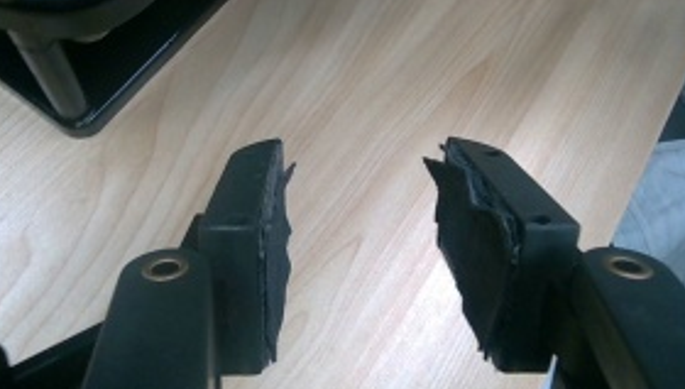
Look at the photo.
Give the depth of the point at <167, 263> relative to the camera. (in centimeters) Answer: 7.7 cm
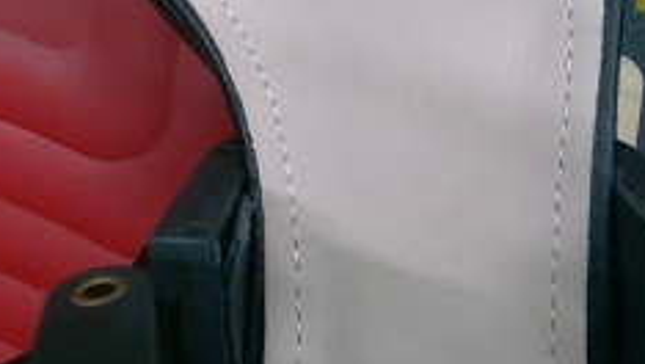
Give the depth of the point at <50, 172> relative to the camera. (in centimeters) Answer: 14.8 cm
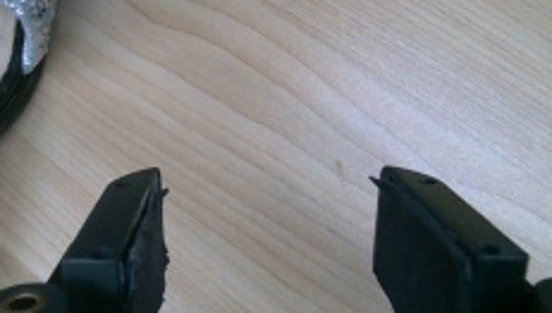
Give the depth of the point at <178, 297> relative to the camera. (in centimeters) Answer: 18.4 cm
